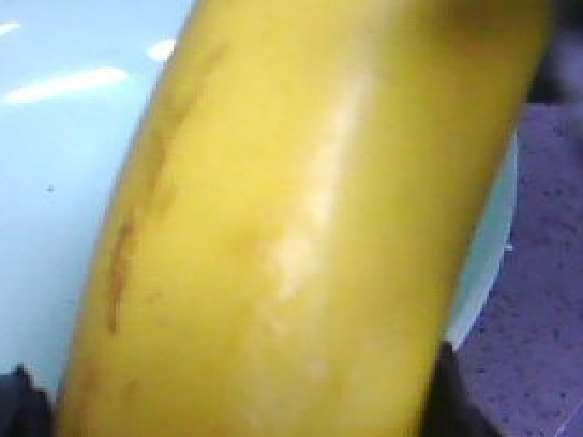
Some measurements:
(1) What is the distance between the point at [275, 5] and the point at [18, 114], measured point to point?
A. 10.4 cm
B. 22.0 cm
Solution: B
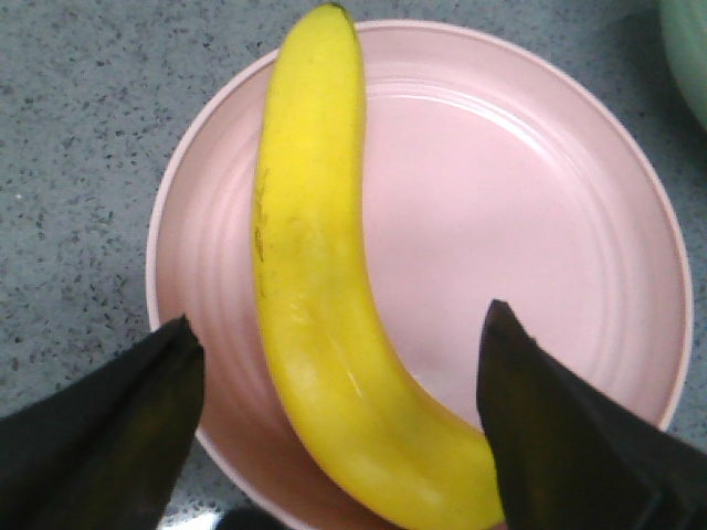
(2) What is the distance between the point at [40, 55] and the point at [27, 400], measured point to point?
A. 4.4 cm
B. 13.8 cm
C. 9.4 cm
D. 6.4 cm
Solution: B
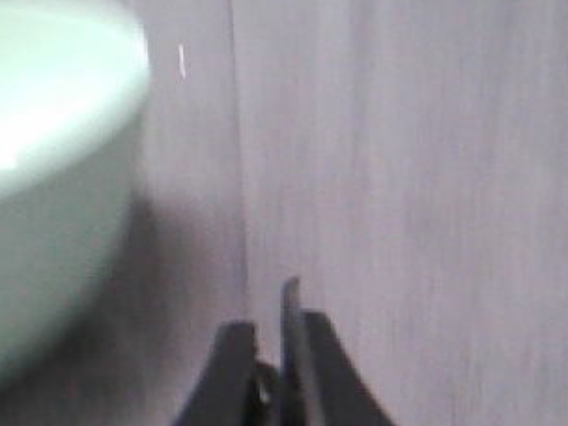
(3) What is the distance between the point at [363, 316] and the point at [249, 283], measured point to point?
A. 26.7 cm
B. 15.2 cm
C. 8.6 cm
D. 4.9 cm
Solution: D
